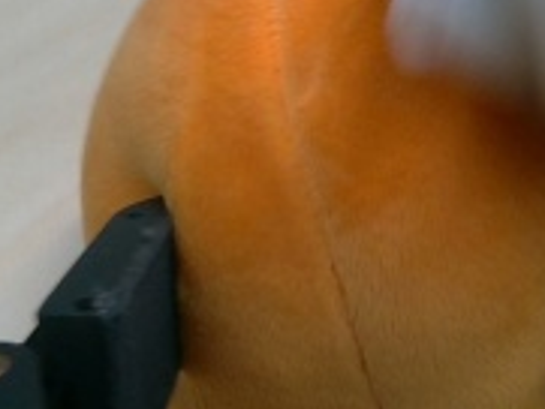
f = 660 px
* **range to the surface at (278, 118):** 7.9 centimeters
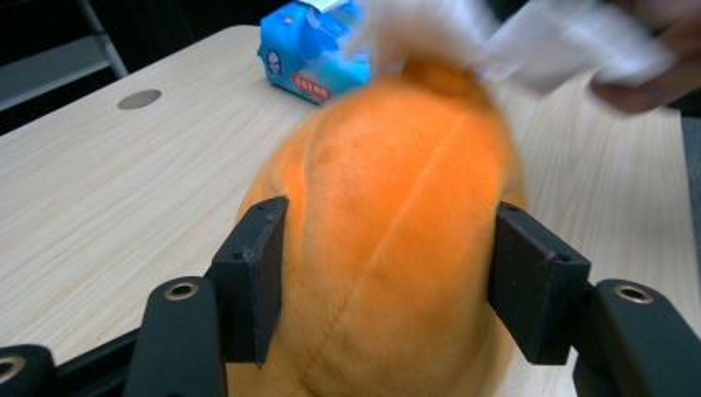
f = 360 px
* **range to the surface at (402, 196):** 10.3 centimeters
